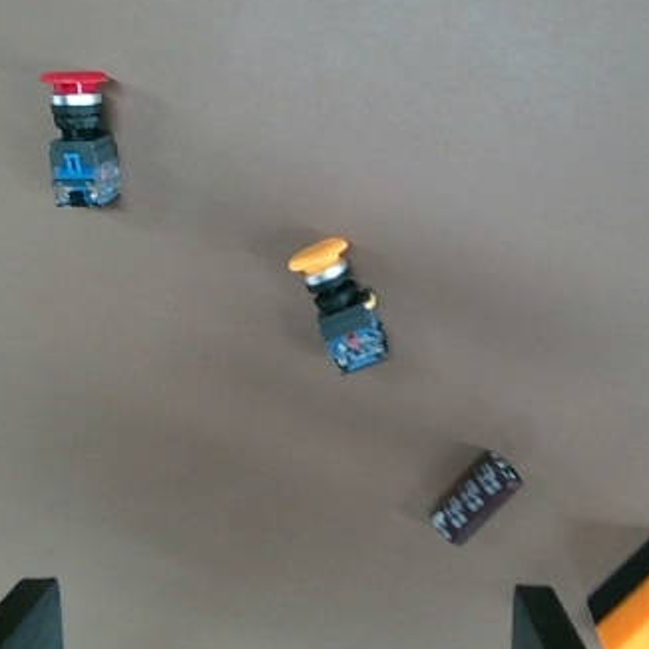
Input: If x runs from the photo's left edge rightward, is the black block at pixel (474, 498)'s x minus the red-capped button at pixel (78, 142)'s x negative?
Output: no
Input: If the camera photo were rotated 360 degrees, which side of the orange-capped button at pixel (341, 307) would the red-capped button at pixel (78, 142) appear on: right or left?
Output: left
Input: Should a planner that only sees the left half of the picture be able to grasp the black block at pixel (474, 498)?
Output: no
